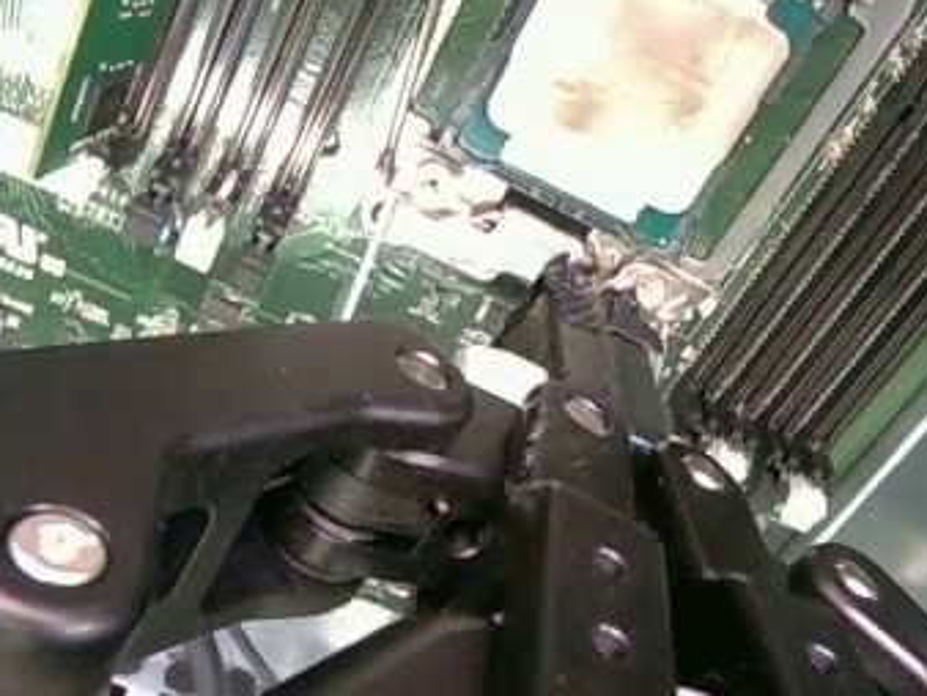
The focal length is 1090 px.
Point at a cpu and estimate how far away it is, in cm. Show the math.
Position in the image: (656, 45)
Edges: (533, 8), (740, 133)
Size in pixels = sqrt((740 - 533)^2 + (133 - 8)^2) = 242 px
Real size ≈ 4.3 cm
Depth = focal length * real size / size in pixels = 1090 * 4.3 / 242 = 19.4 cm
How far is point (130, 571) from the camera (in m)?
0.071
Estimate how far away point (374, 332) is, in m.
0.117
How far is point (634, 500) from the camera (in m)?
0.126
